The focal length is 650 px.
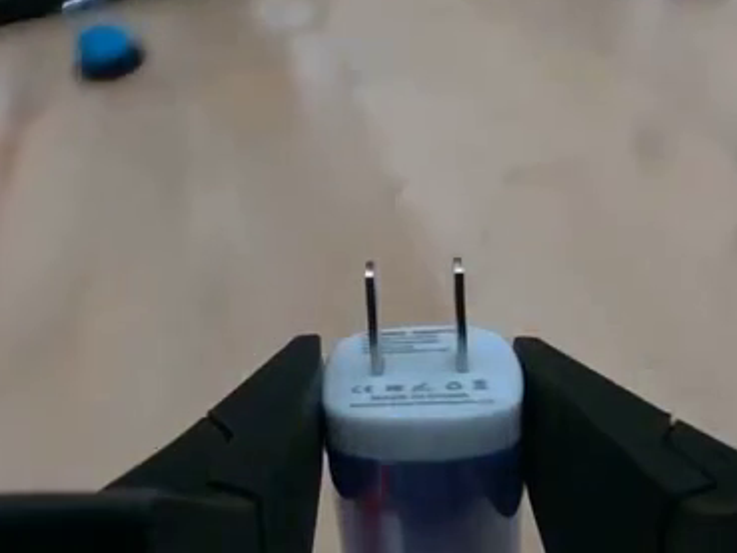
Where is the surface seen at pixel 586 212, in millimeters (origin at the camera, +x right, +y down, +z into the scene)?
(88, -26, 263)

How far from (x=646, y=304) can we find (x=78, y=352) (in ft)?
0.68

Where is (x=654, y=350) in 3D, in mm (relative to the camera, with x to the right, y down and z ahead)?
(94, 24, 215)

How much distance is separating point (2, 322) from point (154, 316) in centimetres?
6.6

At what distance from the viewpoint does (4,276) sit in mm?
279

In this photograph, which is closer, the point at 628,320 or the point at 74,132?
the point at 628,320

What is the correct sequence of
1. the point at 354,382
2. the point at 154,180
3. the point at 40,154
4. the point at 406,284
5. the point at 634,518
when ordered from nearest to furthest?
the point at 634,518 → the point at 354,382 → the point at 406,284 → the point at 154,180 → the point at 40,154

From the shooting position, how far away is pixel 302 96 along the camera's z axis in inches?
13.89

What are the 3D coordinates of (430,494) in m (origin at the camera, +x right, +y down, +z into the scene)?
(0.008, 0.028, 0.084)

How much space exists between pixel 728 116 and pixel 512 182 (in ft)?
0.35

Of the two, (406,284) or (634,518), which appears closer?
(634,518)

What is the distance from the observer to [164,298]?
25.8cm

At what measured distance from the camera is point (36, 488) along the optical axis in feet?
0.68

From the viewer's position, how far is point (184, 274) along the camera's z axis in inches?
10.50

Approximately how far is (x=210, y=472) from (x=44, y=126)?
1.191 ft

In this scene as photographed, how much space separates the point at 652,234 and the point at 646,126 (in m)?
0.07

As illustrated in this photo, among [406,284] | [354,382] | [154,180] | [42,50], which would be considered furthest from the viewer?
[42,50]

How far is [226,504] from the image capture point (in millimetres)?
55

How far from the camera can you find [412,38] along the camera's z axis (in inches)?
15.08

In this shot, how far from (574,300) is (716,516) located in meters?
0.18

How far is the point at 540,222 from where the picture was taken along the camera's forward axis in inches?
10.31

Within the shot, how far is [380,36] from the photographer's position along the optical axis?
390mm
